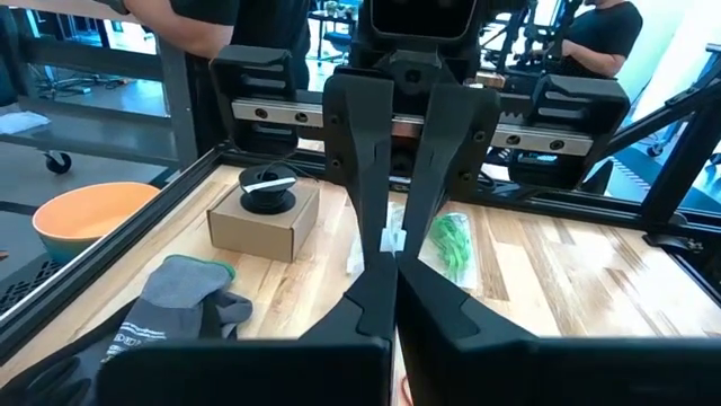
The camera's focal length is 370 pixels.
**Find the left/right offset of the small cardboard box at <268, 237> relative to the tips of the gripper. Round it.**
left 12 cm

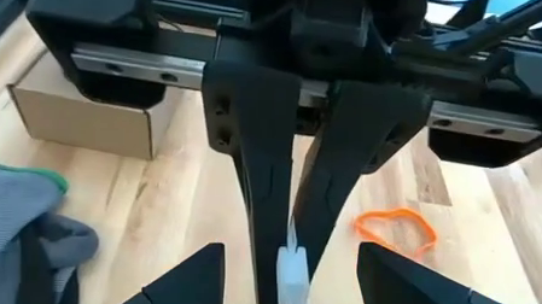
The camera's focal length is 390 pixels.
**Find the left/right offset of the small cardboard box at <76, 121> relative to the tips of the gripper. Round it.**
left 15 cm

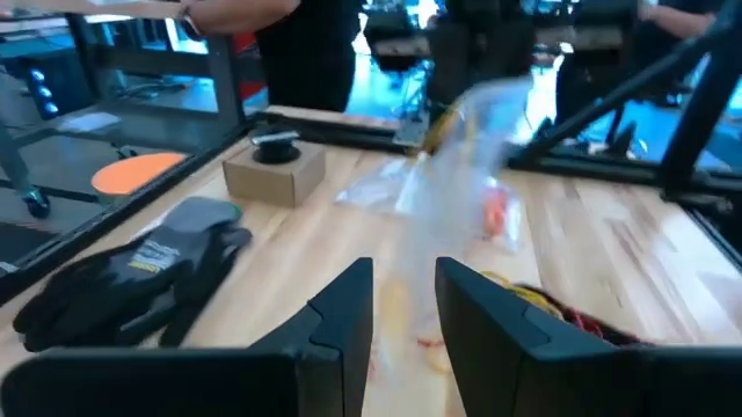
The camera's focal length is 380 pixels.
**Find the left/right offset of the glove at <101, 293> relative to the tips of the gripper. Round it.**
left 25 cm

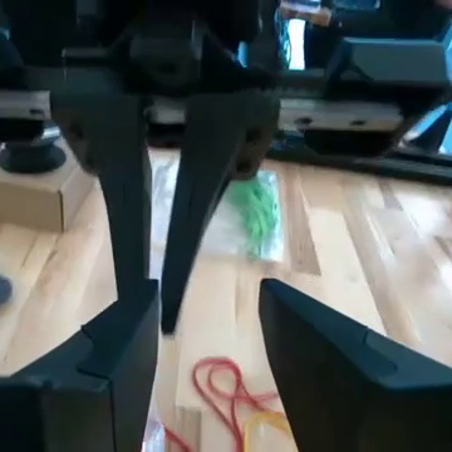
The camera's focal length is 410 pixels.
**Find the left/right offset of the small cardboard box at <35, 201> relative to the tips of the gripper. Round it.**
left 14 cm

